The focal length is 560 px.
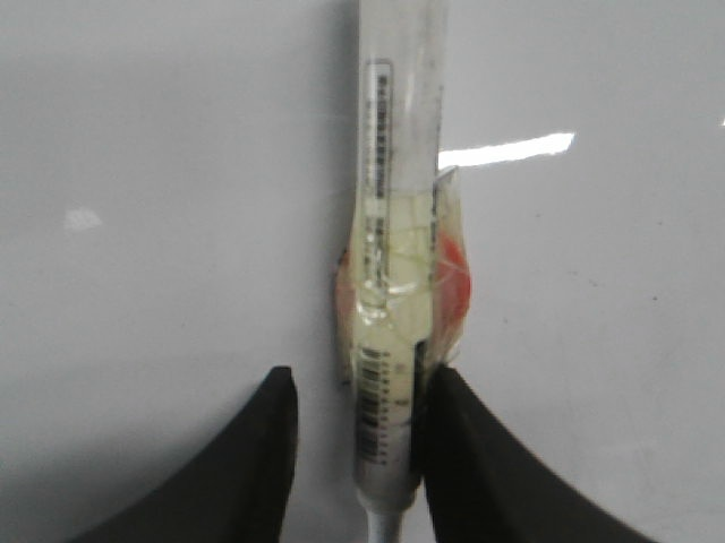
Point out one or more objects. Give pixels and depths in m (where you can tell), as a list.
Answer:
- board (148, 226): 0.124 m
- clear-barrelled marker (399, 136)

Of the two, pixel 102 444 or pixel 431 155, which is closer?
pixel 431 155

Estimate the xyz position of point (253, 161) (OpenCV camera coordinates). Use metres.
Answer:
(-0.024, -0.019, 0.123)

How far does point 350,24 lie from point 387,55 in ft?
0.098

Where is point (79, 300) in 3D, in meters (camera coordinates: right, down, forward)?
(-0.063, 0.012, 0.126)

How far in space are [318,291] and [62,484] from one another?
0.076 metres

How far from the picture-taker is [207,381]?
129mm

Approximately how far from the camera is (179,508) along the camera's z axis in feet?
0.220

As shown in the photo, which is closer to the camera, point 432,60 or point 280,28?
point 432,60

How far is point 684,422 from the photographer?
0.139 m

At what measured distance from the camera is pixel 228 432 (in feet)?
0.286

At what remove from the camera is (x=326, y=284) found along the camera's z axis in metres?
0.128

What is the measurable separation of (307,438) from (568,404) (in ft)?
0.209

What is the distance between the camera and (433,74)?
0.099m

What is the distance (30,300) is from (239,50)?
0.072 m

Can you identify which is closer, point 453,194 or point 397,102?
point 397,102

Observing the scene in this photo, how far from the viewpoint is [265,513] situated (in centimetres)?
9.5

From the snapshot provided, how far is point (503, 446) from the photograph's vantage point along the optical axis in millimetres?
85
